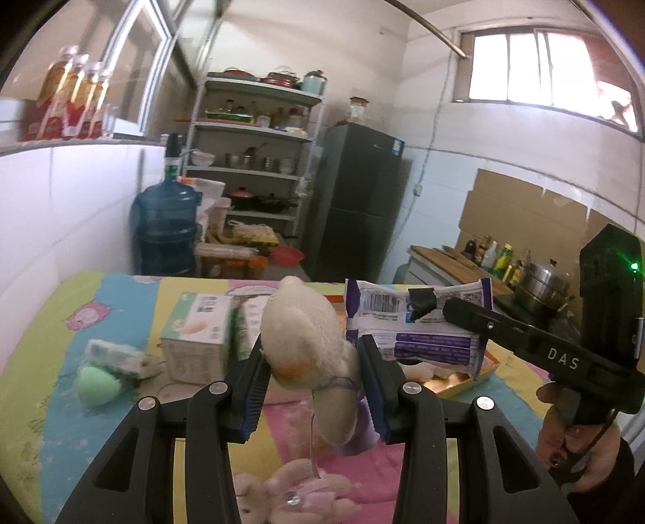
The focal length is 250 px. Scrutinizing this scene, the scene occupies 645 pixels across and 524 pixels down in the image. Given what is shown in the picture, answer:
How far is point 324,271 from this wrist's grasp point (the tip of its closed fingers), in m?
2.071

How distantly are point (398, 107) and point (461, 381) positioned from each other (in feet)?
9.069

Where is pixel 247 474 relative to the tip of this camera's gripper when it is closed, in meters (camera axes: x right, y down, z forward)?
(-0.055, 0.120, 0.013)

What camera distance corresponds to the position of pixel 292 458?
0.183 m

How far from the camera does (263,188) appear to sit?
2.120 m

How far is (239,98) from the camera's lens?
168.7cm

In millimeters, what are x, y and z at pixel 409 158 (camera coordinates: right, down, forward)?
(857, -1106, 2053)

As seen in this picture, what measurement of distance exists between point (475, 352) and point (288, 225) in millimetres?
2067

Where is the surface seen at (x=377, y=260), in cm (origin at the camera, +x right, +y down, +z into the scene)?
(58.1, -14.6, 238.7)

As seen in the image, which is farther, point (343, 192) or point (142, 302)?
point (343, 192)

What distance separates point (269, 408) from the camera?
230mm

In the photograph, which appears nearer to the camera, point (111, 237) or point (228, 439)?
point (228, 439)

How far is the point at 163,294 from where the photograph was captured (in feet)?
1.171

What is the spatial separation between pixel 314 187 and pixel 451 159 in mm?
1267

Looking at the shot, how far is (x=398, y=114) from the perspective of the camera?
2.136m

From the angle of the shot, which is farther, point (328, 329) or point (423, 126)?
point (423, 126)

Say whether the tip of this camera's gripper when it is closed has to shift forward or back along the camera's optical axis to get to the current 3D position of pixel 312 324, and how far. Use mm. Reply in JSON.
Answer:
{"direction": "back", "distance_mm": 44}

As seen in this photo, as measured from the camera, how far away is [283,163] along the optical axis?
206.0 cm

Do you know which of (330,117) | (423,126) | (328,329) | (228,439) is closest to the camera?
(228,439)

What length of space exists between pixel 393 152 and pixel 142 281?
79.88 inches

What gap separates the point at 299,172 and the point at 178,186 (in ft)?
4.780

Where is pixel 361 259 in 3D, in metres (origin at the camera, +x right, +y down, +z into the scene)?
(0.398, -0.150, 2.286)

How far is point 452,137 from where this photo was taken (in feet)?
5.148

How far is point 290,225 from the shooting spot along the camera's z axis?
2102mm

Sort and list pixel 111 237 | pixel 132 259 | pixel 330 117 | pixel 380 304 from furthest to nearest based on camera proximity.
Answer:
pixel 330 117
pixel 132 259
pixel 111 237
pixel 380 304

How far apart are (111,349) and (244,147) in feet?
7.073

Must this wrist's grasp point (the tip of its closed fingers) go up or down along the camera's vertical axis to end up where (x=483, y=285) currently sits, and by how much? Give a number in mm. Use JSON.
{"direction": "up", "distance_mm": 28}
